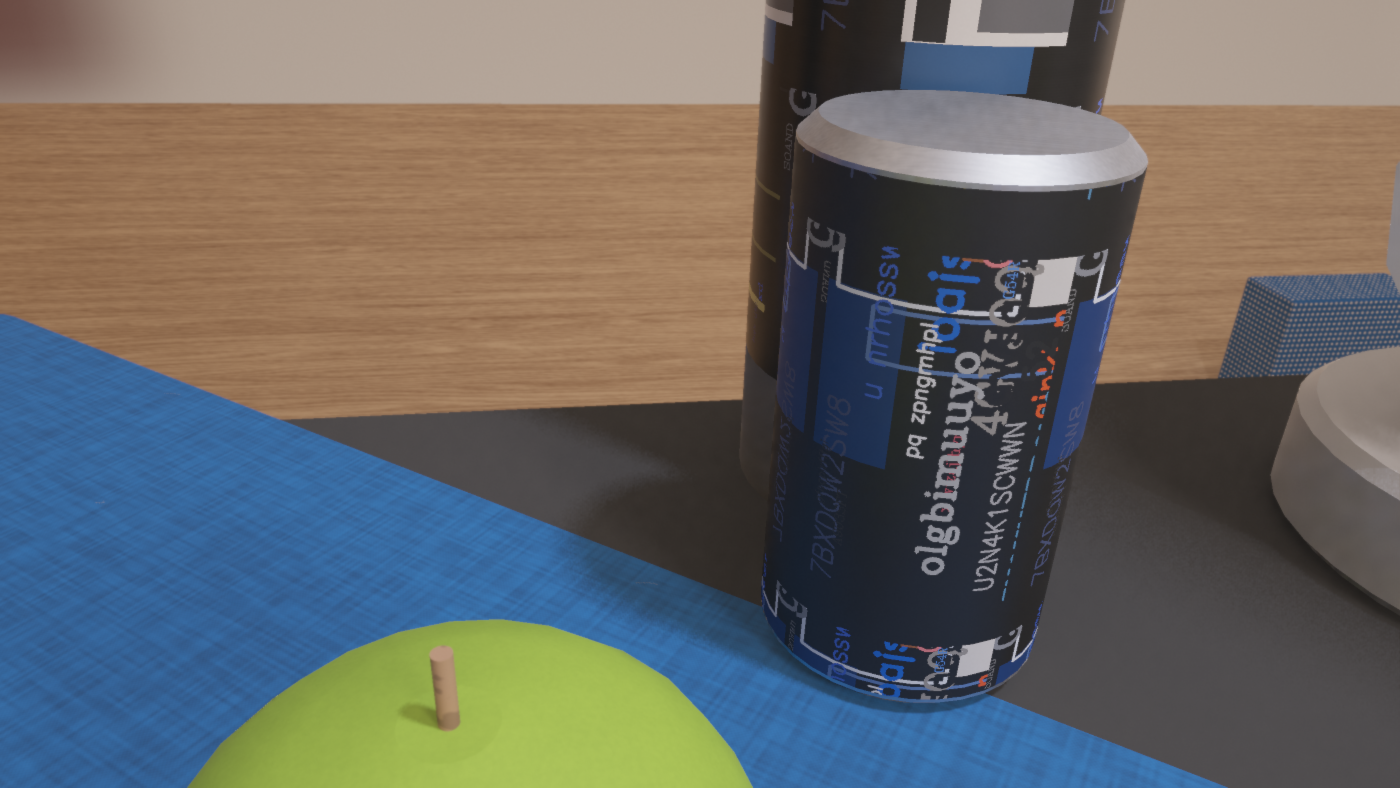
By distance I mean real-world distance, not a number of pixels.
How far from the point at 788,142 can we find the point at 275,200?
3111 mm

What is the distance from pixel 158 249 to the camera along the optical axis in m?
2.61

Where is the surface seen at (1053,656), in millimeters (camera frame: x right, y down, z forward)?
(85, 63, 240)

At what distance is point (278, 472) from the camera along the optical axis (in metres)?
0.30

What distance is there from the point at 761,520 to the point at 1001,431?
111 mm

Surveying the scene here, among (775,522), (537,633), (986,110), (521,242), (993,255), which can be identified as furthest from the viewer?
(521,242)

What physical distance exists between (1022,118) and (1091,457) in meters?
0.16

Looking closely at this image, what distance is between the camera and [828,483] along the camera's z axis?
20.3 centimetres

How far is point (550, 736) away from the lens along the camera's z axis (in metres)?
0.11

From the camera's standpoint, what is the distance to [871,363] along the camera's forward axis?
0.611ft

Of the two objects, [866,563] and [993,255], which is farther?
[866,563]

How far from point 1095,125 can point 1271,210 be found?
142.52 inches

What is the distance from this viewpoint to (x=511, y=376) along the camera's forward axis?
79.48 inches

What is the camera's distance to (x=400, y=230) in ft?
9.22

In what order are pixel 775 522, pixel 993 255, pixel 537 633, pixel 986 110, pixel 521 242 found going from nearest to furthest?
pixel 537 633 → pixel 993 255 → pixel 986 110 → pixel 775 522 → pixel 521 242

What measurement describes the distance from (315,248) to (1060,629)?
2688 millimetres

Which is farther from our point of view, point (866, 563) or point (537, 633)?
point (866, 563)

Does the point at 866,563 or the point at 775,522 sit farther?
the point at 775,522

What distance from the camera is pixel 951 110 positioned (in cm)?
19.9

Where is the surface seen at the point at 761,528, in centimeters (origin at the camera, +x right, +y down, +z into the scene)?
(1.7, 3.8, 28.3)

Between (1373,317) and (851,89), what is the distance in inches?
80.73

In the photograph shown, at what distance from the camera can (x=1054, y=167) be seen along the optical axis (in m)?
0.17

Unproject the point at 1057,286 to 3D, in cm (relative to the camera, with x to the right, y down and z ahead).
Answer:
(6.3, -1.9, 17.5)
